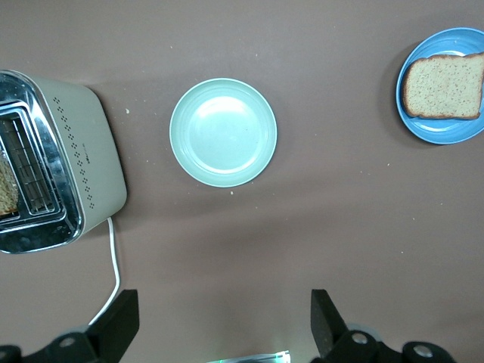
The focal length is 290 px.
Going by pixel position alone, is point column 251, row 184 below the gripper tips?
no
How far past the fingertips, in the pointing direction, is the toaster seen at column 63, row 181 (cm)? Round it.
~24 centimeters
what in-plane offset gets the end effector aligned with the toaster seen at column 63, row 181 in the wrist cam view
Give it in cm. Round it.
24 centimeters left; 5 centimeters up
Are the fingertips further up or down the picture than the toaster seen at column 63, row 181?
down
